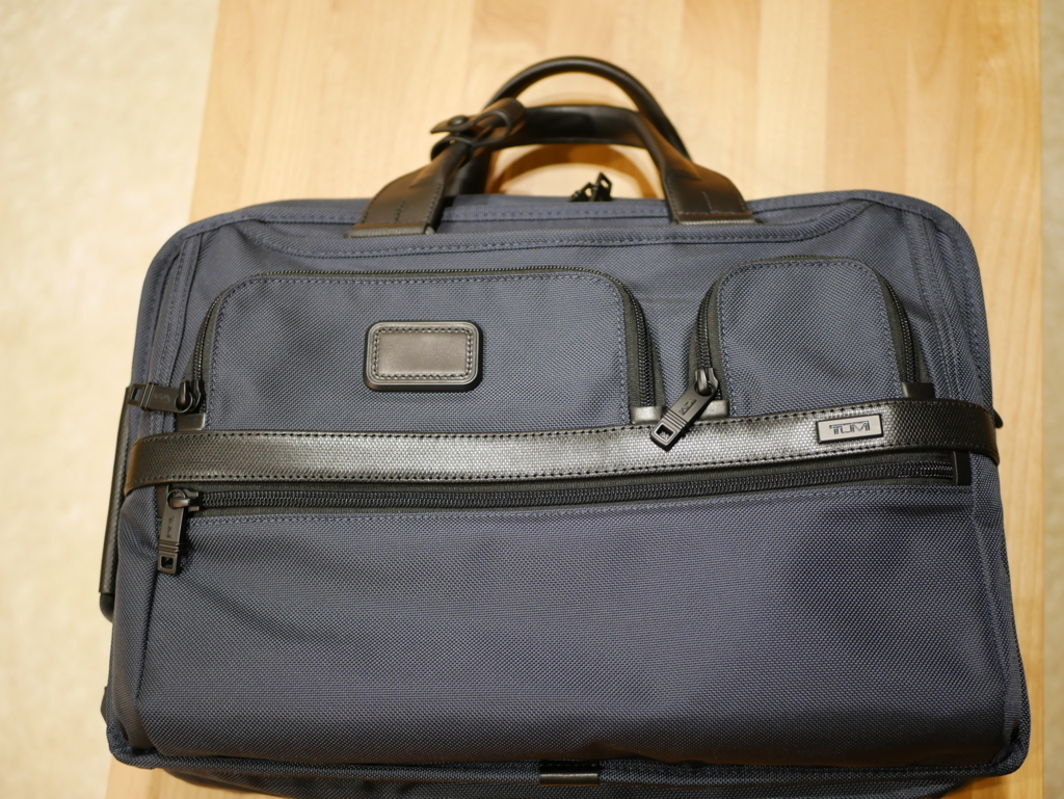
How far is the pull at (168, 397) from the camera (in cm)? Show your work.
Endpoints: (124, 400), (201, 395)
True span ≈ 3.8 cm
Span in the image = √((201 - 124)² + (400 - 395)²) = 77 px
Focal length ≈ 1530 px
Depth = focal length × true span / span in the image = 1530 × 3.8 / 77 = 75.5 cm
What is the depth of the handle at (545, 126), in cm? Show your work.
Endpoints: (350, 231), (751, 215)
True span ≈ 19.8 cm
Span in the image = √((751 - 350)² + (231 - 215)²) = 401 px
Depth = focal length × true span / span in the image = 1530 × 19.8 / 401 = 75.5 cm
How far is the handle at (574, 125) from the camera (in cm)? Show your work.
Endpoints: (348, 233), (752, 217)
True span ≈ 20.8 cm
Span in the image = √((752 - 348)² + (233 - 217)²) = 404 px
Depth = focal length × true span / span in the image = 1530 × 20.8 / 404 = 78.8 cm
